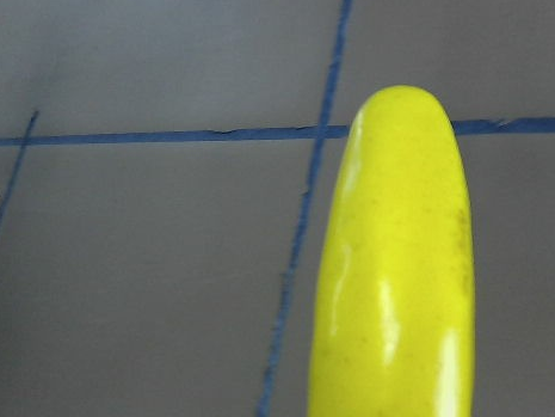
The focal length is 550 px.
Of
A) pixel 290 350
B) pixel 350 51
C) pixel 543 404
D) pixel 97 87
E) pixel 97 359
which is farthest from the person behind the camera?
pixel 97 87

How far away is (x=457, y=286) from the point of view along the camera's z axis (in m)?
0.118

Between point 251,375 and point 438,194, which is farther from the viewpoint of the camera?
point 251,375

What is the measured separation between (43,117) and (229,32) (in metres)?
0.268

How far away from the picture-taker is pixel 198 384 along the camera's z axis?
40.2 centimetres

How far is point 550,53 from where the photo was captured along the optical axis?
32.7cm

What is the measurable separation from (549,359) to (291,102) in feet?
0.860

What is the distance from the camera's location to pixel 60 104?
0.636m

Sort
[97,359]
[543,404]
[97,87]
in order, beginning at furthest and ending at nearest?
[97,87], [97,359], [543,404]

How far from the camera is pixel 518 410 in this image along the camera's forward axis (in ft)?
0.911

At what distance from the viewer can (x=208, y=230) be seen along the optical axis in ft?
1.459

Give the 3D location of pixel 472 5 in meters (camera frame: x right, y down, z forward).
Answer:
(0.133, -0.139, 0.370)

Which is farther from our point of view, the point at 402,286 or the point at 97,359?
the point at 97,359

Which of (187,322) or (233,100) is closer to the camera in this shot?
(187,322)

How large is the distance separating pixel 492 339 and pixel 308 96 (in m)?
0.228

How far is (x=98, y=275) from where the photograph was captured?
50.5 cm

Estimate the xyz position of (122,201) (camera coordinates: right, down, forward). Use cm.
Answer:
(-14.2, -0.6, 51.9)

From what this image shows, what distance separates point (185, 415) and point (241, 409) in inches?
1.99

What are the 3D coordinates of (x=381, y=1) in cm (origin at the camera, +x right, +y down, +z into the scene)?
(7.9, -15.7, 41.6)

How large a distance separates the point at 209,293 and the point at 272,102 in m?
0.160

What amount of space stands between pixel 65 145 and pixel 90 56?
10.6cm

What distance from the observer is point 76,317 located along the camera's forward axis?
1.655ft

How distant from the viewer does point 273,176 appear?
423mm
